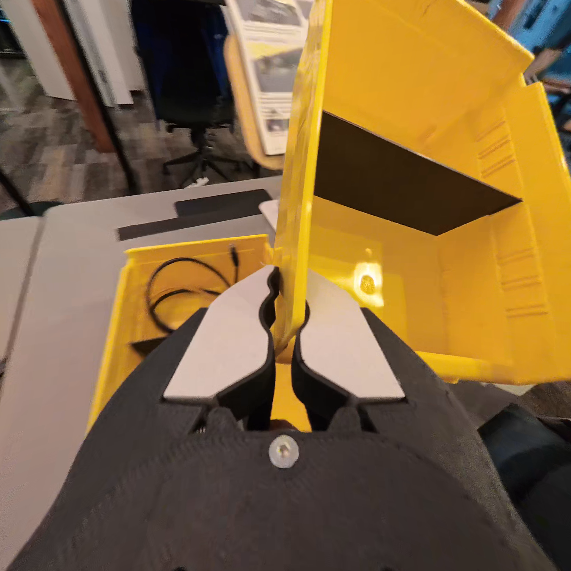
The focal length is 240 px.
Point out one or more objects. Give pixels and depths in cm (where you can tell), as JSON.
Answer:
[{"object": "glossy yellow plastic bin", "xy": [417, 154], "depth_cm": 17.2}, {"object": "flat black divider", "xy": [401, 179], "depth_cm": 19.5}, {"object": "smooth grey table", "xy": [62, 278], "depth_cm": 43.7}, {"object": "thin black cable", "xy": [173, 290]}]

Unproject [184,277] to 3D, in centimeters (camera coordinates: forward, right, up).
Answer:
(40.8, -17.3, 1.3)

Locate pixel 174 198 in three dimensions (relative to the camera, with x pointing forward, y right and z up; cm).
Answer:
(63.3, -29.3, 23.1)

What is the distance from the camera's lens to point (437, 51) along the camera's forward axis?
0.22m

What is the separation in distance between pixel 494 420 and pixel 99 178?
8.603ft

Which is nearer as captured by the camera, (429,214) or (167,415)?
(167,415)

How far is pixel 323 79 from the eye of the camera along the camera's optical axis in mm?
121

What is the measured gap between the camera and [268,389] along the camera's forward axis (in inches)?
2.98

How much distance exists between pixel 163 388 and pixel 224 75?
2.37 m

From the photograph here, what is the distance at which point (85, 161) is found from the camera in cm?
209.2

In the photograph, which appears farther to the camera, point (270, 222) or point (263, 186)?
point (263, 186)

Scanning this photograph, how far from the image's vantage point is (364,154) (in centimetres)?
17.8

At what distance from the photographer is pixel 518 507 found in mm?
244

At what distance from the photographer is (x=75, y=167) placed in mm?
2010

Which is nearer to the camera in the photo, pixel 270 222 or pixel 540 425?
pixel 540 425

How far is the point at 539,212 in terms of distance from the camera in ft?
0.61

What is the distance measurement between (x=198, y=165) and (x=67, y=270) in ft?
5.61

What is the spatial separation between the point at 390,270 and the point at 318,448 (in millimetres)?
206
